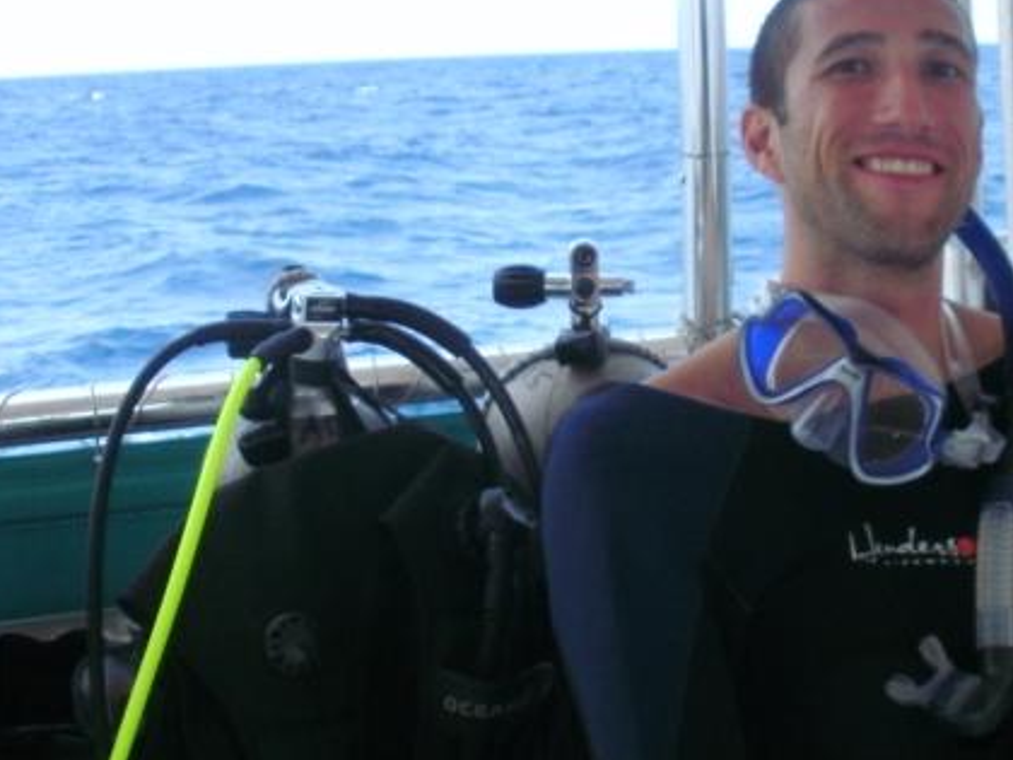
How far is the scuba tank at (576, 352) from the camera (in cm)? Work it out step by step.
Endpoints: (536, 265), (536, 462)
True span ≈ 20.0 cm
Span in the image = 462 - 265 = 197 px
Focal length ≈ 1440 px
Depth = focal length × true span / span in the image = 1440 × 20.0 / 197 = 146.2 cm
